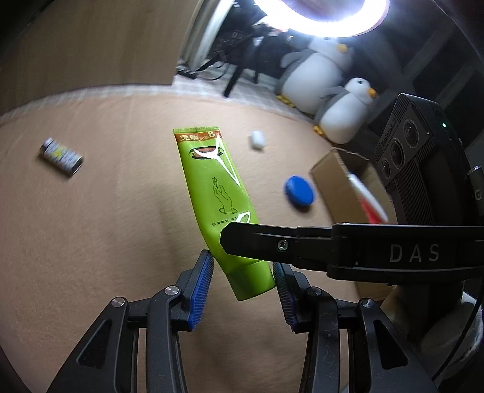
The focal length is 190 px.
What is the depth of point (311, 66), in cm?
37.1
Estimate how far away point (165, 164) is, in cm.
20.1
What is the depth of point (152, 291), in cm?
13.4
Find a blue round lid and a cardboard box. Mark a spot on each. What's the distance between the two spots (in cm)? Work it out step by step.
Blue round lid: pixel (299, 193), depth ≈ 25.8 cm
Cardboard box: pixel (330, 172), depth ≈ 27.9 cm
Difference across the image ≈ 7.1 cm
Depth difference = 27.9 - 25.8 = 2.1 cm
Straight-line distance = sqrt(difference across the image^2 + depth difference^2) = sqrt(7.1^2 + 2.1^2) = 7.4 cm
